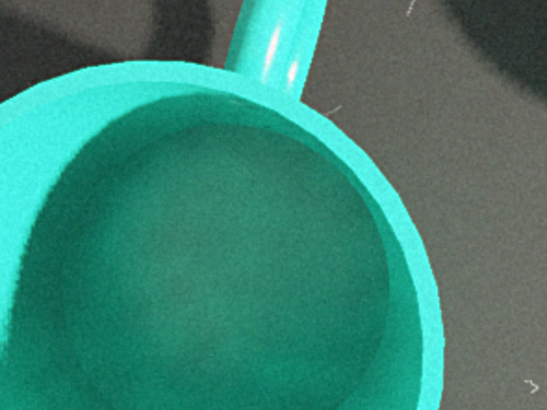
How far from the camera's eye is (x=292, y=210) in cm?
24.6

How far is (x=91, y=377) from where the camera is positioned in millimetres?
250

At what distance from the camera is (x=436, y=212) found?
248mm

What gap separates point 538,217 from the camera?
0.246 meters

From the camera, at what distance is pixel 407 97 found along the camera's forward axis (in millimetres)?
248

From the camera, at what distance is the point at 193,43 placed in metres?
0.251

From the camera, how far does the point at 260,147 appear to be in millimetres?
246
